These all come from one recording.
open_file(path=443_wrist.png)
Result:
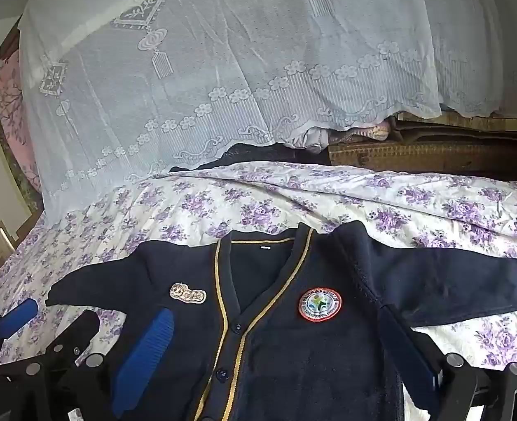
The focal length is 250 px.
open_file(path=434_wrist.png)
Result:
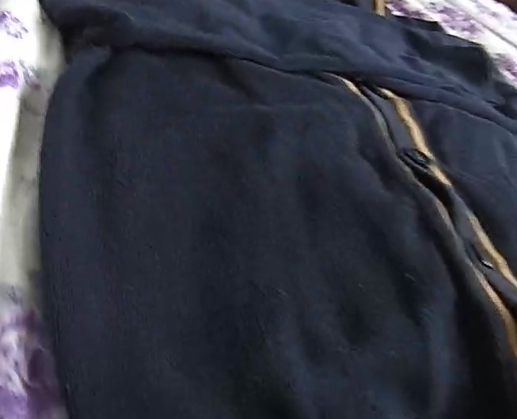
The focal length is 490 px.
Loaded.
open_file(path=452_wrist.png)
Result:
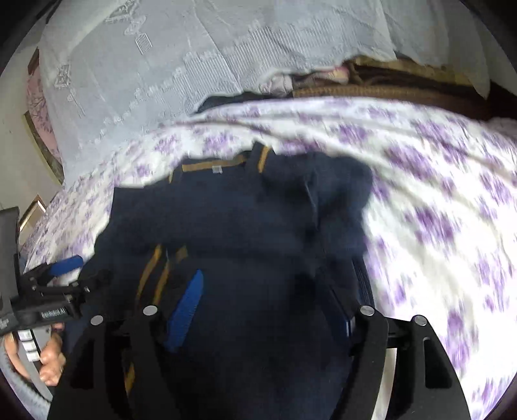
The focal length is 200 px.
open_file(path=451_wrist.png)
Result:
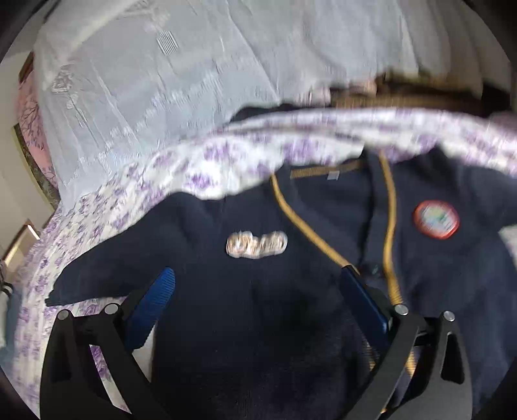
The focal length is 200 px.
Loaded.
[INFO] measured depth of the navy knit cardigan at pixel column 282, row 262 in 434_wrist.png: 149 mm.
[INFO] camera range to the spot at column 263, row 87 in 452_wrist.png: 463 mm.
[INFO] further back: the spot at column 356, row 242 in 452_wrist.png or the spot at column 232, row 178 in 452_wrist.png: The spot at column 232, row 178 in 452_wrist.png.
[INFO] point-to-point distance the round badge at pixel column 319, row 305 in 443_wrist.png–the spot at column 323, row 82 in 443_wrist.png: 496 mm.
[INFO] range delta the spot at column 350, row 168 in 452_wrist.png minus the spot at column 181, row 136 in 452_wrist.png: -216 mm.
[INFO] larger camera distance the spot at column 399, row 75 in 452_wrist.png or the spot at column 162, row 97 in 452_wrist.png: The spot at column 162, row 97 in 452_wrist.png.
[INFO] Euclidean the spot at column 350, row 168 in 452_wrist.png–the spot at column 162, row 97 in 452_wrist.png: 638 mm.
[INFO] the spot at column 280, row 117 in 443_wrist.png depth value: 618 mm.
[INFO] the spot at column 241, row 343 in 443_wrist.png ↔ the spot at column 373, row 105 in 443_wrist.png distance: 560 mm.
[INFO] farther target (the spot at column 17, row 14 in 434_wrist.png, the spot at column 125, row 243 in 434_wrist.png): The spot at column 17, row 14 in 434_wrist.png.
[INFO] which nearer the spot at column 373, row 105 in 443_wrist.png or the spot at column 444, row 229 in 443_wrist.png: The spot at column 444, row 229 in 443_wrist.png.
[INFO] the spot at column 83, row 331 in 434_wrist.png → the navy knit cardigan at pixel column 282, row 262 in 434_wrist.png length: 64 mm.
